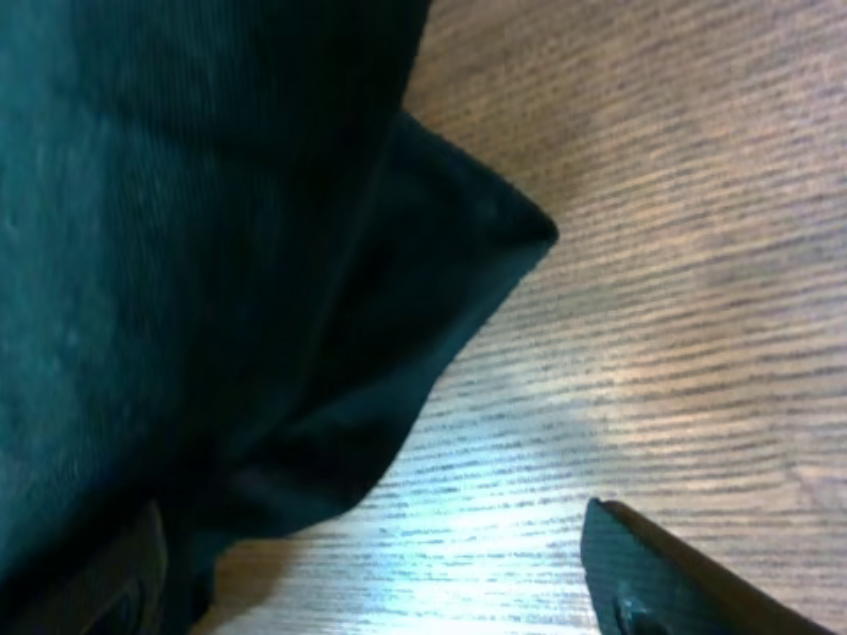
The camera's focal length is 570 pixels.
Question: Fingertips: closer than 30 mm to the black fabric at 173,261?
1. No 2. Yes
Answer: 1

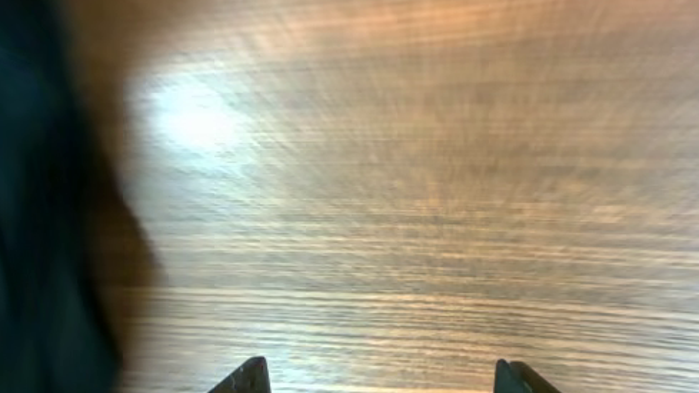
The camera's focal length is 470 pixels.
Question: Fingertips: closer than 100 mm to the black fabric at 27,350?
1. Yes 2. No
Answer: 2

